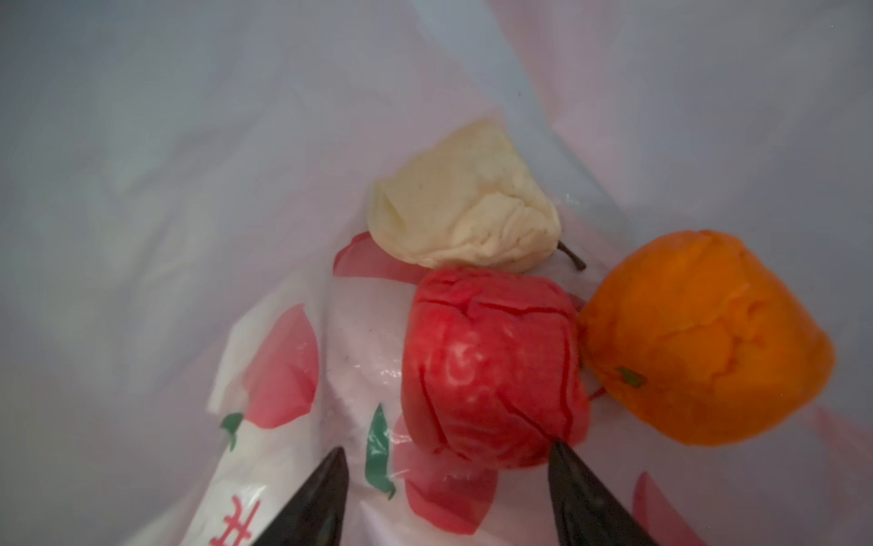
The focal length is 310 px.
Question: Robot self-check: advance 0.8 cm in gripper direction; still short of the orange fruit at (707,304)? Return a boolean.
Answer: true

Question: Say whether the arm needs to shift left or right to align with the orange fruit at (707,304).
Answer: right

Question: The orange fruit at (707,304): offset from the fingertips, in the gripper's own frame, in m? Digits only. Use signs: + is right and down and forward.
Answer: [0.081, -0.041, 0.018]

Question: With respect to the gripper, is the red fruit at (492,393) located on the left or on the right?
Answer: right

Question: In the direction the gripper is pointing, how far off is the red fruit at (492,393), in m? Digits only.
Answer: 0.008

